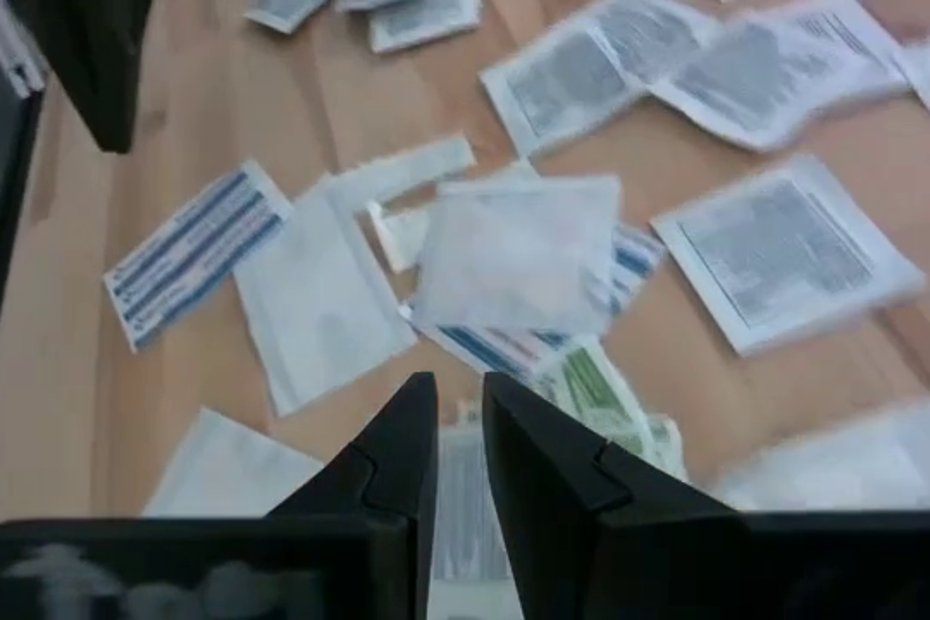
Operator: Between the blue-striped bandage packet at [231, 217] and the plain white packet at [329, 329], how far is it in metres?
Robot: Approximately 0.081 m.
Operator: Jaw opening for the plain white packet at [329, 329] in metres?
Robot: Approximately 0.054 m.
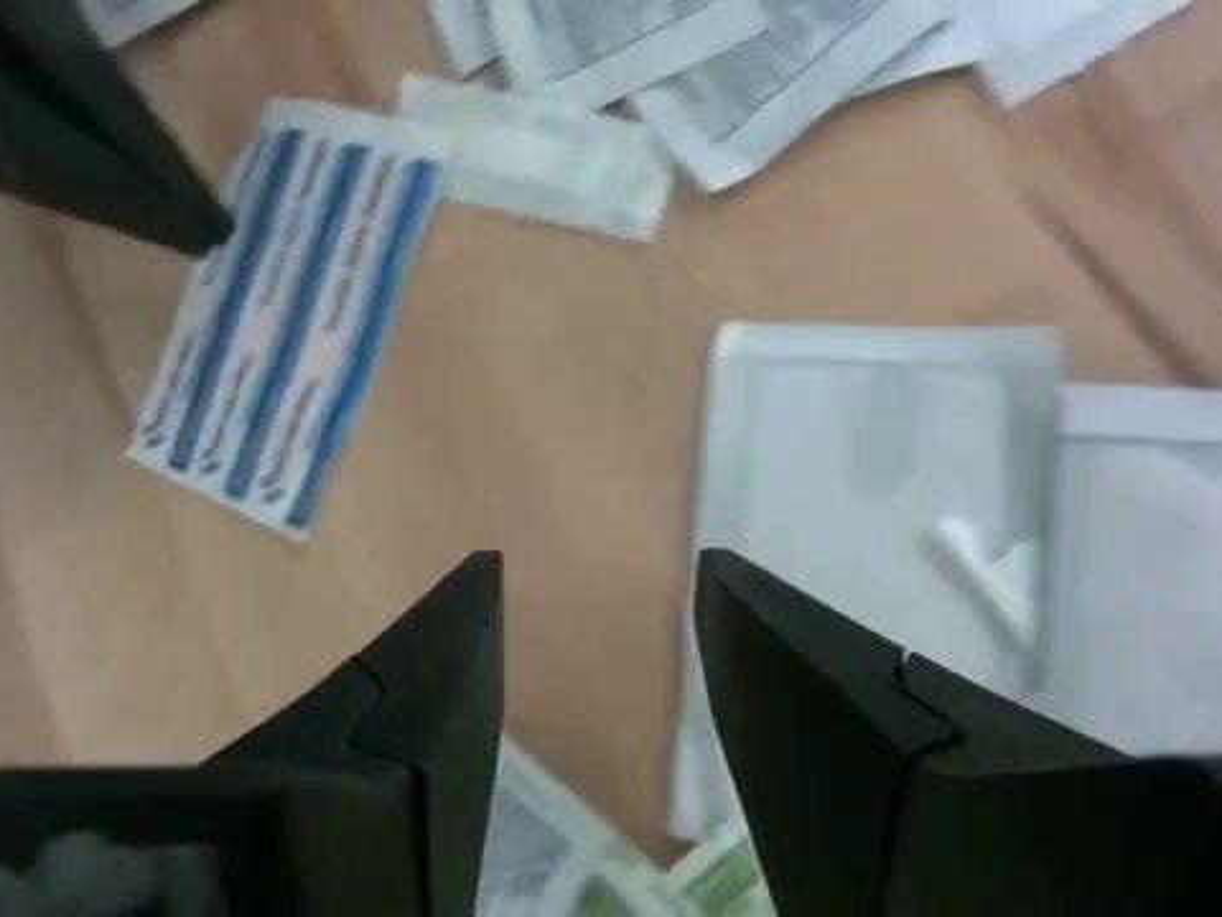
Operator: Between the plain white packet at [877, 424] and the blue-striped bandage packet at [286, 314], how far is it in metres?
Robot: Approximately 0.120 m.
